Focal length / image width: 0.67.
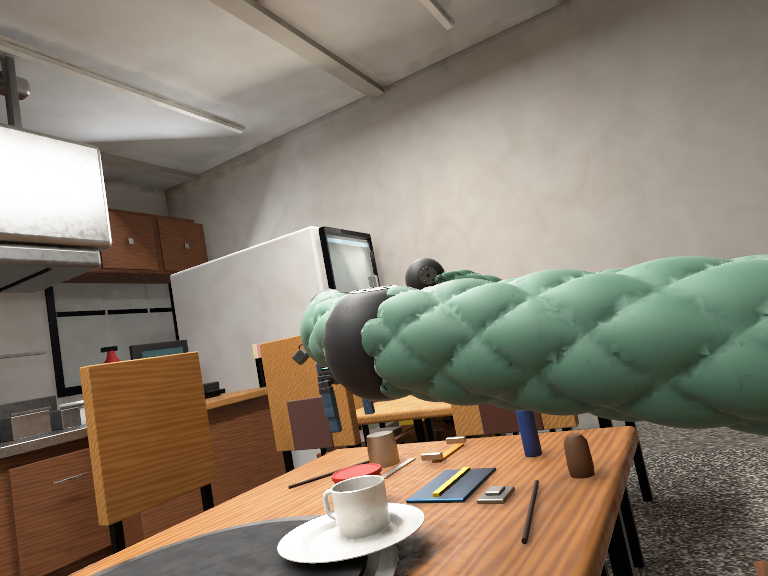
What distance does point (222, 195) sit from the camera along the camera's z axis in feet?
23.500

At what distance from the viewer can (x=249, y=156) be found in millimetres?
6915

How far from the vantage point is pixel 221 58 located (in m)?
4.791

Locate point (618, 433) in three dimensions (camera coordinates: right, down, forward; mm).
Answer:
(629, 391, 1401)

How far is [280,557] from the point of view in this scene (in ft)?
2.938

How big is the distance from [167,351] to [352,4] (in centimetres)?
351.6

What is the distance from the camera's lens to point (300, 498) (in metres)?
1.356

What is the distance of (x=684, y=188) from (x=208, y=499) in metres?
4.384

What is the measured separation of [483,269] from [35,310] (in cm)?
497.9

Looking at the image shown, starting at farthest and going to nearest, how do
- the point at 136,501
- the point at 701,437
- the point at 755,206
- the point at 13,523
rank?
the point at 755,206, the point at 701,437, the point at 13,523, the point at 136,501

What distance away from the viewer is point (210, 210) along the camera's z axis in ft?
23.881

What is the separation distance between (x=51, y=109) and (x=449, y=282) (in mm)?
5953

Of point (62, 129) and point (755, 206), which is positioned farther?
point (62, 129)

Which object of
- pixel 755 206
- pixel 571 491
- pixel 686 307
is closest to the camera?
pixel 686 307

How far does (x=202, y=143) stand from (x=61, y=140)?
8.610ft

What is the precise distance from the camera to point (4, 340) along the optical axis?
217.99 inches

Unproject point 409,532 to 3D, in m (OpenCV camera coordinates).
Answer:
(0.042, 0.400, 0.854)

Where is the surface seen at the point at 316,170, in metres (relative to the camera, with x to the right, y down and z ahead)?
(-0.824, -1.434, 6.369)

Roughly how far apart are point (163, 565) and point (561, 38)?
5.331 metres

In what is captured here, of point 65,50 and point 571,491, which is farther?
point 65,50

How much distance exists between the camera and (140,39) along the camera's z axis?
4321 mm

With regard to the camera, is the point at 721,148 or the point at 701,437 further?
the point at 721,148

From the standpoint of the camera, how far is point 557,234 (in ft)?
16.276
